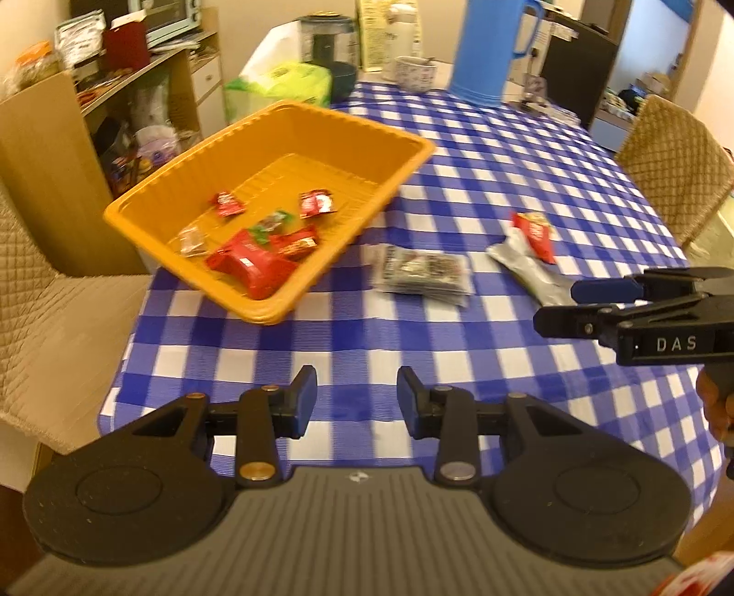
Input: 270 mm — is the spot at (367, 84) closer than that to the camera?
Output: Nope.
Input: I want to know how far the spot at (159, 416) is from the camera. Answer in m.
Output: 0.075 m.
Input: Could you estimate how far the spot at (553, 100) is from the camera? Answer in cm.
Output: 95.3 cm.
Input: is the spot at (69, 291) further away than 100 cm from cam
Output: Nope.
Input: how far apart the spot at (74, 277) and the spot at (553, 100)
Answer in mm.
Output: 1753 mm.
